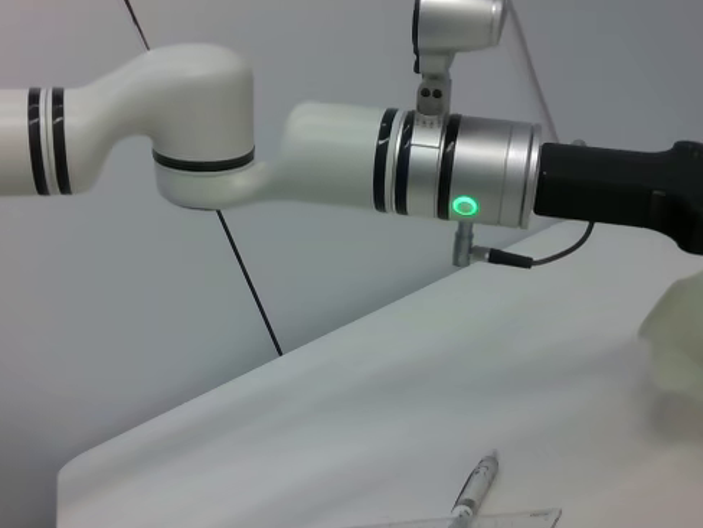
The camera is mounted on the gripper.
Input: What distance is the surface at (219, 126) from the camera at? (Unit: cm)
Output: Roughly 47 cm from the viewpoint.
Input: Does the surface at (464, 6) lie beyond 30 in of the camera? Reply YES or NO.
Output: NO
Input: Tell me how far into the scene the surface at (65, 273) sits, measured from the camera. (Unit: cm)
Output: The depth is 84 cm.
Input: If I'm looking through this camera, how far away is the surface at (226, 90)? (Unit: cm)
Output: Looks like 46 cm.
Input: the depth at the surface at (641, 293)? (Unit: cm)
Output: 70 cm from the camera.
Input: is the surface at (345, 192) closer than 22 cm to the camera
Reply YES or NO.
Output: NO
